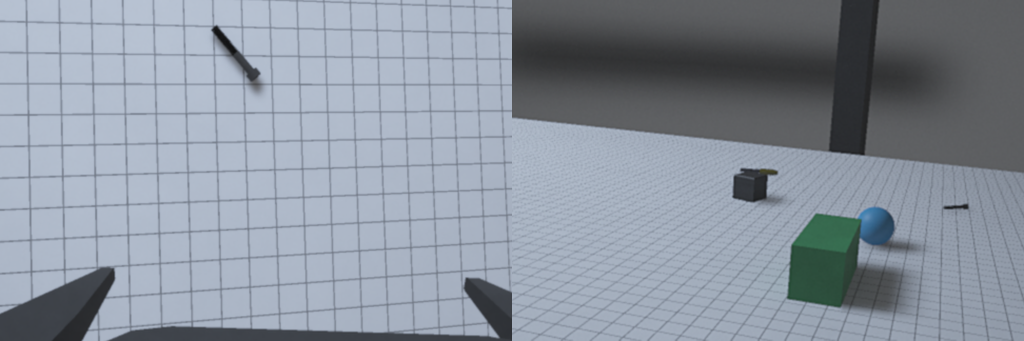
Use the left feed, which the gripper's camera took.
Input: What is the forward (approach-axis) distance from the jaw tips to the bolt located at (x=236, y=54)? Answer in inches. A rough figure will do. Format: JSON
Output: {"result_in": 5}
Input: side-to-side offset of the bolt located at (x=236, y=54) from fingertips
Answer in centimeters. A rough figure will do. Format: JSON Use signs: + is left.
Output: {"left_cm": 2}
